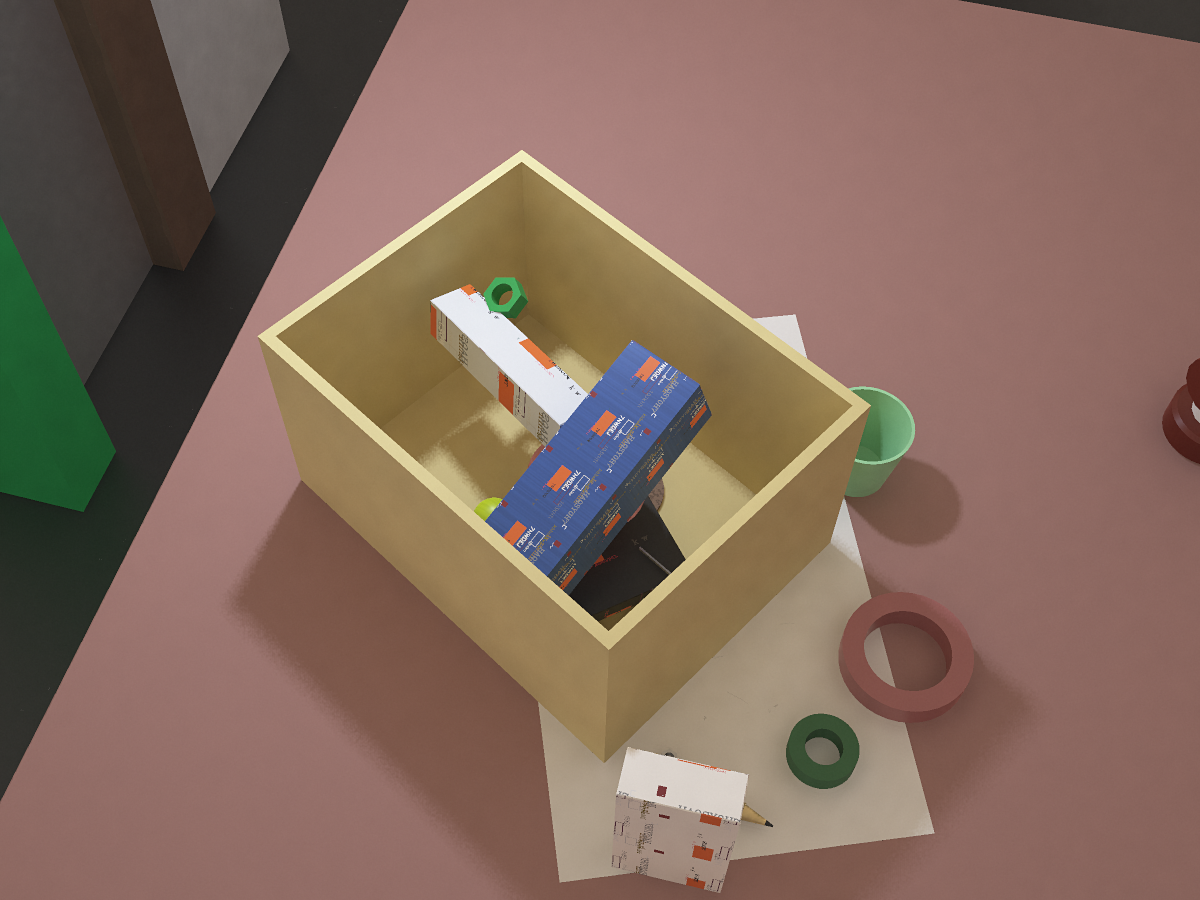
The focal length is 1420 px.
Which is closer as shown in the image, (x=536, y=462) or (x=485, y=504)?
(x=536, y=462)

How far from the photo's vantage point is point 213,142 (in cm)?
277.9

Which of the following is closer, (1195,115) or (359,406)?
(359,406)

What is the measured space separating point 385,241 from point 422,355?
21.6 cm

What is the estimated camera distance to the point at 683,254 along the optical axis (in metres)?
1.51

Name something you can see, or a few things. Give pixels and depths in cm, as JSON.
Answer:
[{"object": "box", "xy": [601, 465], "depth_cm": 112.6}]

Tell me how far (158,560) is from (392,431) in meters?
0.25

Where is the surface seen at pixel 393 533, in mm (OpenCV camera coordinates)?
(-179, 72, 1231)

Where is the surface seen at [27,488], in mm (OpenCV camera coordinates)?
(-959, 64, 2385)

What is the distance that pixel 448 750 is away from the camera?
1.20 m

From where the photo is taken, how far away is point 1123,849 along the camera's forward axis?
116.2 centimetres

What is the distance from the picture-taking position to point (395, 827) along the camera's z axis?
1164 millimetres

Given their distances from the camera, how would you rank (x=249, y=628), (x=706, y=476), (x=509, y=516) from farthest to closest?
(x=706, y=476)
(x=249, y=628)
(x=509, y=516)

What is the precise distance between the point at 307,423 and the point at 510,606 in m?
0.25

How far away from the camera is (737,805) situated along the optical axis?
3.294ft

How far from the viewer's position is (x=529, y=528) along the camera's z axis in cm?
112.1

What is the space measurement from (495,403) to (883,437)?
375 millimetres

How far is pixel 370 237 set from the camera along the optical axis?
151.6cm
